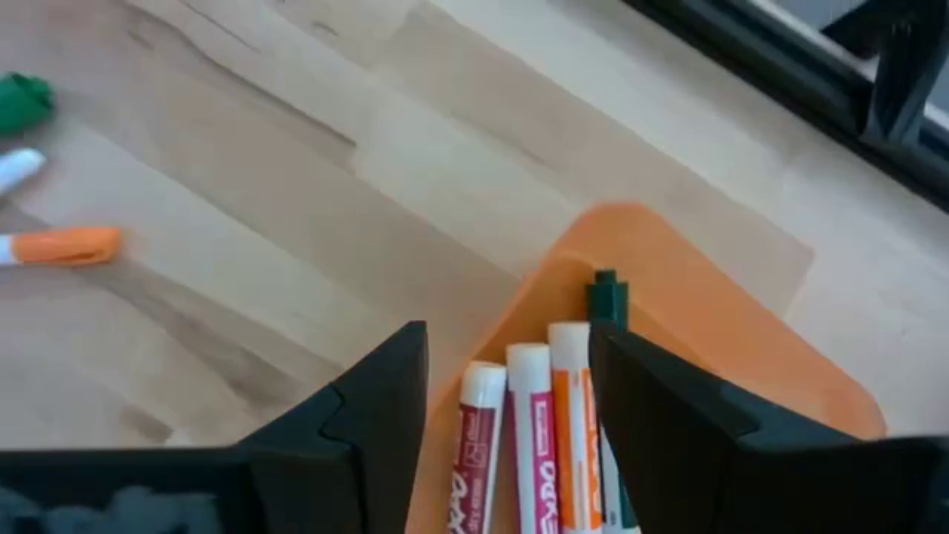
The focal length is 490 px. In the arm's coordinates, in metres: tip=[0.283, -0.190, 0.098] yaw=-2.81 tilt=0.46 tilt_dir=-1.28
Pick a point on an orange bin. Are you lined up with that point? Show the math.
Orange bin: at (712, 334)
Going straight down, the gripper lands at: (490, 333)
Offset right in the image ≈ 0.102 m
Offset up in the image ≈ -0.001 m
Image right, in the arm's axes = (cos(yaw), sin(yaw)) = (cos(-2.81), sin(-2.81)) = (-0.946, -0.326)
Image up, in the arm's axes = (-sin(yaw), cos(yaw)) = (0.326, -0.946)
Move = offset right * image right + offset up * image up = 0.102 * (-0.946, -0.326) + (-0.001) * (0.326, -0.946) = (-0.097, -0.032) m
New position = tip + move = (0.283, -0.190) + (-0.097, -0.032) = (0.186, -0.222) m
Distance to move = sqrt((-0.097)^2 + (-0.032)^2) = 0.102 m
Lined up (within 0.02 m)? 0.102 >= 0.02, so no
